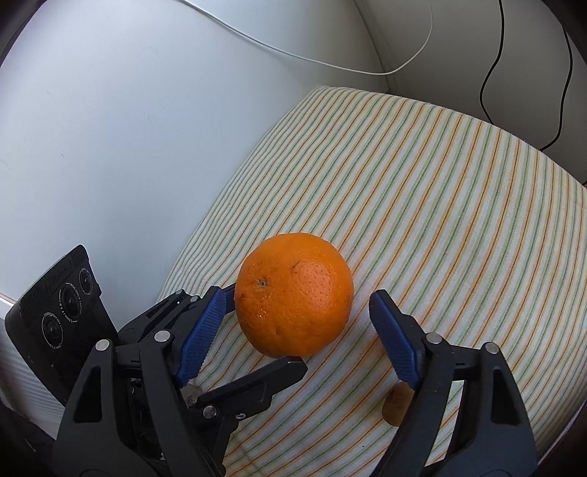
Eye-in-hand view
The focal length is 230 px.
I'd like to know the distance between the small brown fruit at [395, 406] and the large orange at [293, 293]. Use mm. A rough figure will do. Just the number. 84
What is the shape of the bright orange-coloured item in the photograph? It is round, nearly spherical.
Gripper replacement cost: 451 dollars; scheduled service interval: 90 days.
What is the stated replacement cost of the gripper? 451 dollars
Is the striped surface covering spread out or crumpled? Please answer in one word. Spread
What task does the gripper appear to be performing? Grasping an orange fruit
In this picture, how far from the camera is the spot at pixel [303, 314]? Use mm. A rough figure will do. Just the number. 93
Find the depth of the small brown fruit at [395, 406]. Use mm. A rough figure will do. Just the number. 83
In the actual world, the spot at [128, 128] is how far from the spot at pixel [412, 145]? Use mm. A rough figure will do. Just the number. 235
